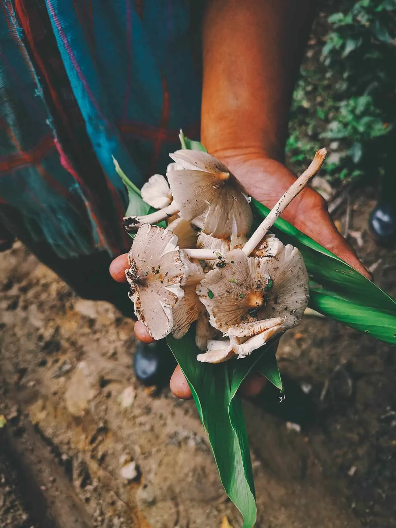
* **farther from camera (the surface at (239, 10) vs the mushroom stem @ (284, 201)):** The surface at (239, 10).
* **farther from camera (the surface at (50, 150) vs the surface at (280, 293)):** The surface at (50, 150).
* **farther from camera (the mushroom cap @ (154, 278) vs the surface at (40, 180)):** The surface at (40, 180).
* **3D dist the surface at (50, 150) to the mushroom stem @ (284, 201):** 0.178 meters.
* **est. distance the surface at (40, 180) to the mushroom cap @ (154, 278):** 0.144 meters.
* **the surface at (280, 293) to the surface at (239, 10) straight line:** 0.217 meters.
